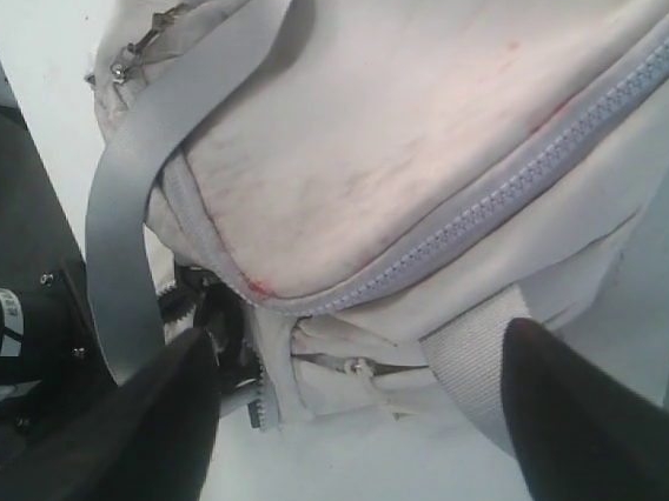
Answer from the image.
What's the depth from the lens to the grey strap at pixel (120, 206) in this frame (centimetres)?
Seen from the camera, the grey strap at pixel (120, 206) lies at a depth of 25.9cm.
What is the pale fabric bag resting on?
The bag is resting on a white surface.
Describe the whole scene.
A light-coloured fabric bag with chunky grey zippers and straps lies on a white surface, with a few reddish marks on its cloth. Dark, blurry gripper fingers reach in from the bottom corners. Some black equipment is visible at the left edge.
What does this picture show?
It shows a close-up of a pale fabric bag with zippers and grey straps, lying on a white surface.
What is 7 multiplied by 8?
Fifty-six
